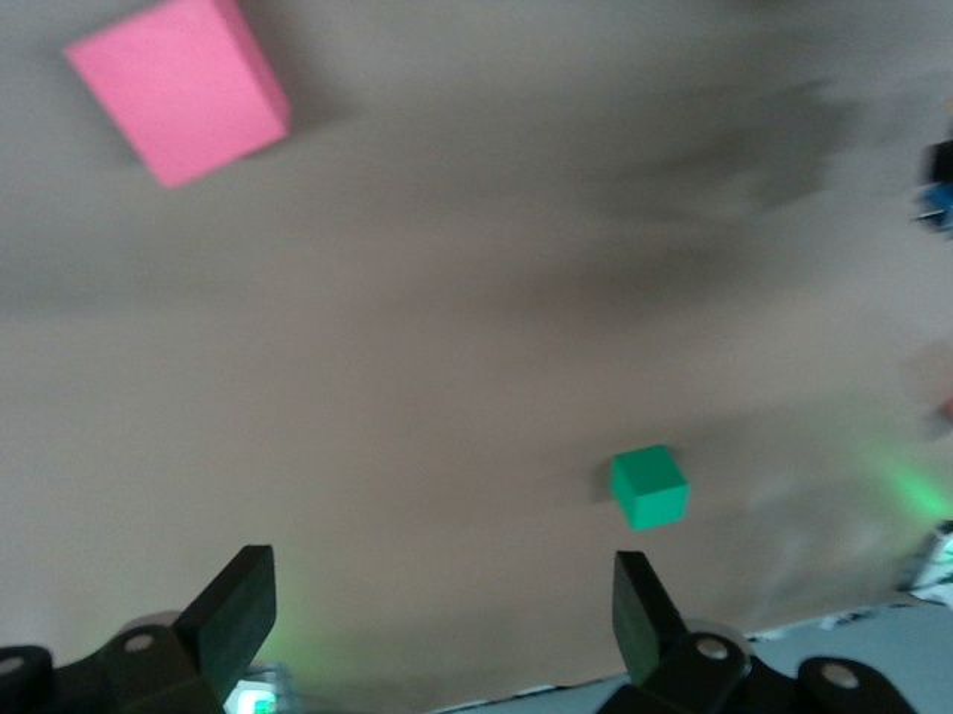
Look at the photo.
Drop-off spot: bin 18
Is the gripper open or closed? The gripper is open.
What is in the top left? A pink block.
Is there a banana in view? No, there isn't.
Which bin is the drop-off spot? The drop-off spot is bin 18.
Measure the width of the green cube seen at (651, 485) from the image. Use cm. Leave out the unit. 7.0
